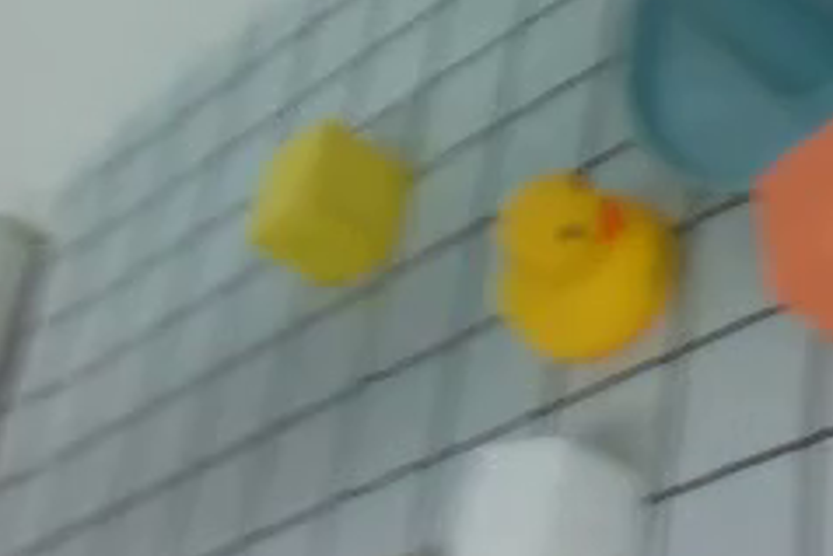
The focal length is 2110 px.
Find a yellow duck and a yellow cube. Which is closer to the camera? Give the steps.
Yellow duck: at (586, 278), depth ≈ 46.6 cm
Yellow cube: at (337, 190), depth ≈ 59.4 cm
Compare the depths: 46.6 < 59.4
Closer to the camera: yellow duck
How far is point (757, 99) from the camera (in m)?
0.48
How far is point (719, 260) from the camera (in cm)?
46.3
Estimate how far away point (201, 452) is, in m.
0.63
